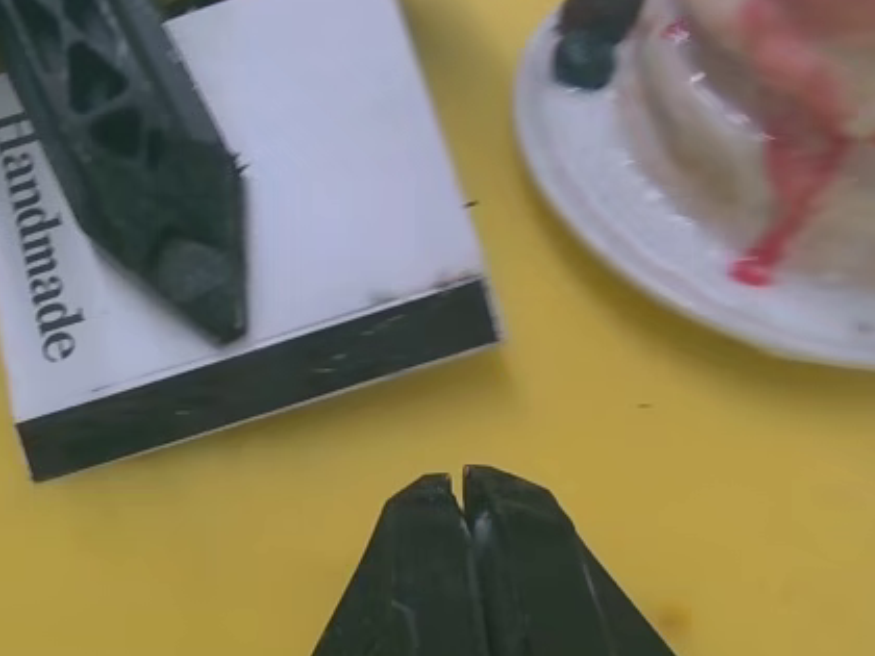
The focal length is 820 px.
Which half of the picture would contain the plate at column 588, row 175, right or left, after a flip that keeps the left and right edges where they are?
right
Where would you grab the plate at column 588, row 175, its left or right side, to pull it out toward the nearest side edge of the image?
right
